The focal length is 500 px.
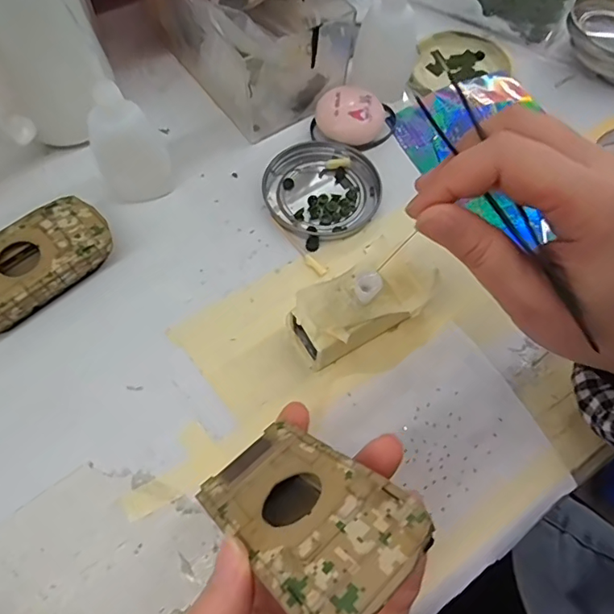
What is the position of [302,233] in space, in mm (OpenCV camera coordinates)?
(-3, -49, 330)

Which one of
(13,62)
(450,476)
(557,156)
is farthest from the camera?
(13,62)

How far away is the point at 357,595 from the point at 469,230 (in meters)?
0.133

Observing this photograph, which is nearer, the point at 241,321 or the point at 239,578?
the point at 239,578

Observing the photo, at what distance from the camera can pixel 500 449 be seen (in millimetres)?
273

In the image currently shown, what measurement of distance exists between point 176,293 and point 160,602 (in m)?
0.167

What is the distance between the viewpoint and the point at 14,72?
0.304 meters

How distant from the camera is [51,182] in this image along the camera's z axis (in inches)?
14.00

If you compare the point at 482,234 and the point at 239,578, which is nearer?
the point at 239,578

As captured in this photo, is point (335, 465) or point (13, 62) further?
point (13, 62)

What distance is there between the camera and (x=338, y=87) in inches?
14.27

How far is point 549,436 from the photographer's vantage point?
0.278m

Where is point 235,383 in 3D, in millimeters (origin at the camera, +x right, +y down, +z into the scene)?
(-41, 44, 286)

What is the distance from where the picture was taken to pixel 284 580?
5.86 inches

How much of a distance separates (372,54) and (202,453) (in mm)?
299

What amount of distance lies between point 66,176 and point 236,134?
125mm

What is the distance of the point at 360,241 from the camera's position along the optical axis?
330mm

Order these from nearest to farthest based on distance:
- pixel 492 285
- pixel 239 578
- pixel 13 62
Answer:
1. pixel 239 578
2. pixel 492 285
3. pixel 13 62

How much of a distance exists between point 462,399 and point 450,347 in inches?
1.23

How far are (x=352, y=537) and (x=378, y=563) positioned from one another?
12 millimetres

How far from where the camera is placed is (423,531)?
14.6 centimetres

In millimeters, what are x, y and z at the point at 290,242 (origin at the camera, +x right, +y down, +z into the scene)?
(-11, -42, 329)

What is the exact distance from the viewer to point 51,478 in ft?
0.860
